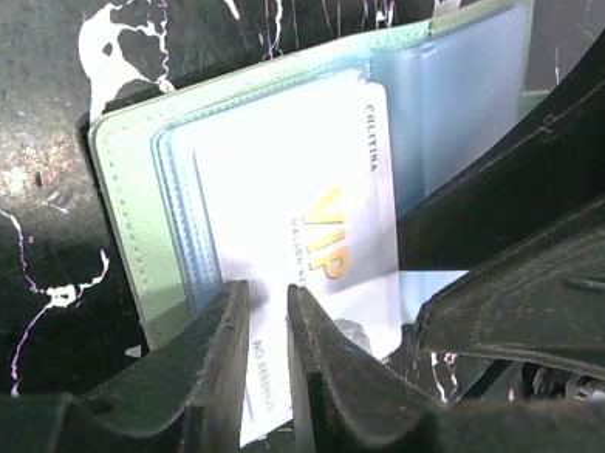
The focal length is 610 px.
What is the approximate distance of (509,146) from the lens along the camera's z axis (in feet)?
0.559

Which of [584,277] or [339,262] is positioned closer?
[584,277]

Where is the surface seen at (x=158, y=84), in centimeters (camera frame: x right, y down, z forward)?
(-3.2, -3.2, 13.3)

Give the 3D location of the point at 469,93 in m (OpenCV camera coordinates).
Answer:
(0.051, -0.041, 0.187)

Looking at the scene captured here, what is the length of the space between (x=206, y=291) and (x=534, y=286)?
7.7cm

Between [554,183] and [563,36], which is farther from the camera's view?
[563,36]

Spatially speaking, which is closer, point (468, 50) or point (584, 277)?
point (584, 277)

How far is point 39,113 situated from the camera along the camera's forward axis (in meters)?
0.114

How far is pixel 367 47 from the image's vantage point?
0.168 meters

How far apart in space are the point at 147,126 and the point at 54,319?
0.046m

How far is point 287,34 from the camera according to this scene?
6.24 inches

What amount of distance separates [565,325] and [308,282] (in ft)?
0.209

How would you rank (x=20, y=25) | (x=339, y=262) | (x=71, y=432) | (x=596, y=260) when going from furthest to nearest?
(x=339, y=262) > (x=596, y=260) > (x=20, y=25) > (x=71, y=432)

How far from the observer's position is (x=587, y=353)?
0.151 meters

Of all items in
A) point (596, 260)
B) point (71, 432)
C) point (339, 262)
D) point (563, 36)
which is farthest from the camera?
point (563, 36)

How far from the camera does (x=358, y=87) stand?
0.500ft

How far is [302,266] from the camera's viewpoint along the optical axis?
0.520 feet

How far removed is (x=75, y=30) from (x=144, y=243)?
0.154 ft

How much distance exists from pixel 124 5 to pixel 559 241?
0.352ft

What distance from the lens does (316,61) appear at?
0.521 ft

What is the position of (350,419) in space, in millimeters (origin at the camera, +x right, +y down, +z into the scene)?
(5, 21, 67)

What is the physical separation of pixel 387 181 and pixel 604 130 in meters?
0.062

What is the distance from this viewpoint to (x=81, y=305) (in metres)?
0.130
